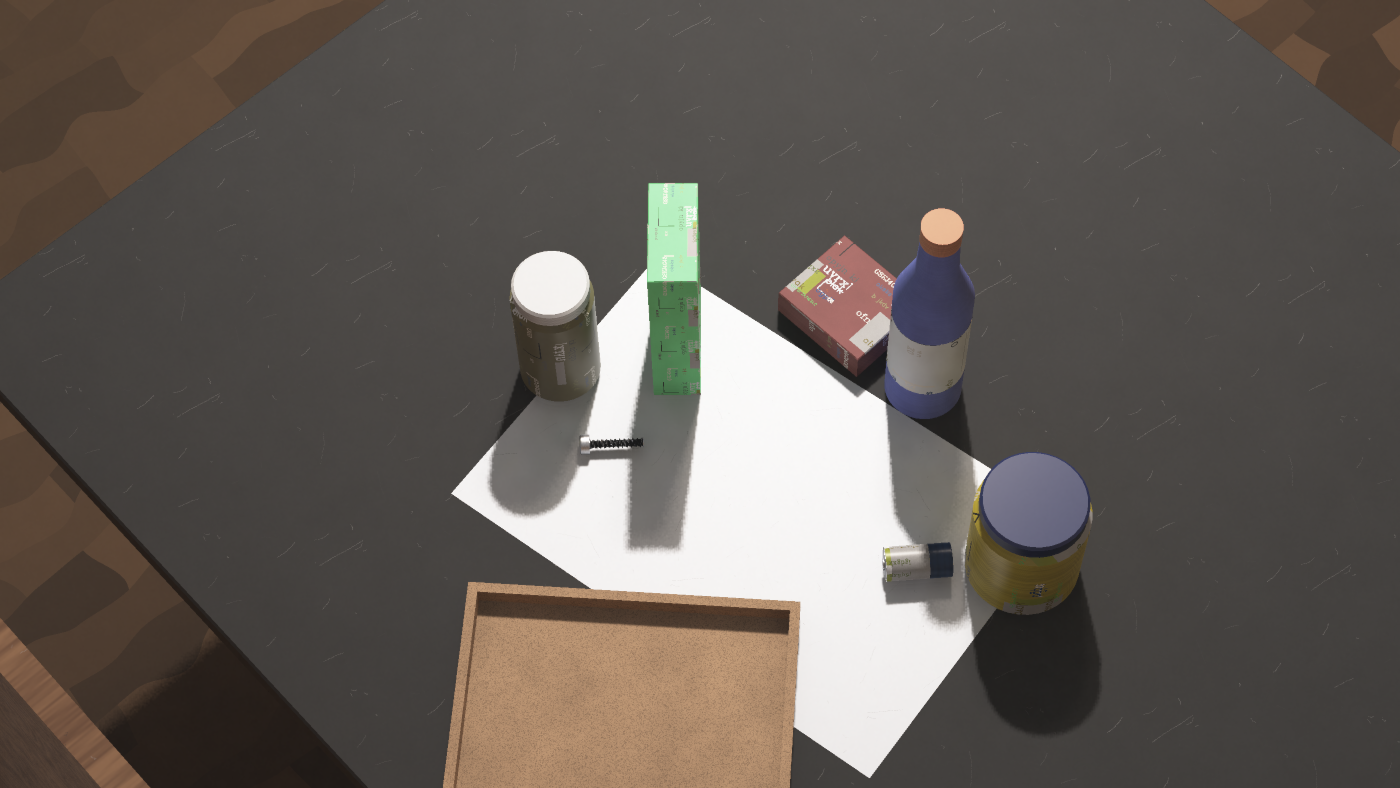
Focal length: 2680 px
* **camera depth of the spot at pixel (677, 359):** 2.03 metres
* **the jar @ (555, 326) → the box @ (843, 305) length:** 0.24 metres
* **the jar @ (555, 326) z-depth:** 1.98 metres
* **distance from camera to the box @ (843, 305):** 2.08 metres
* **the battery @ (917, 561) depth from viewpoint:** 1.98 metres
